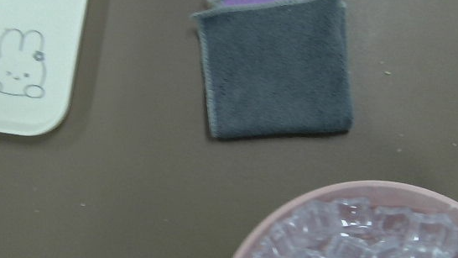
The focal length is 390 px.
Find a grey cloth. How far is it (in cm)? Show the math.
Pixel: (275, 65)
Opposite edges: (203, 67), (346, 57)
Size in pixels = sqrt((346 - 203)**2 + (67 - 57)**2) = 143 px
True size ~ 12.3 cm
Depth = focal length * true size / size in pixels = 390 * 12.3 / 143 = 33.5 cm
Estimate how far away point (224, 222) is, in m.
0.33
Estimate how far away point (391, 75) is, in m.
0.34
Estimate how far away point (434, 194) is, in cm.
23.2
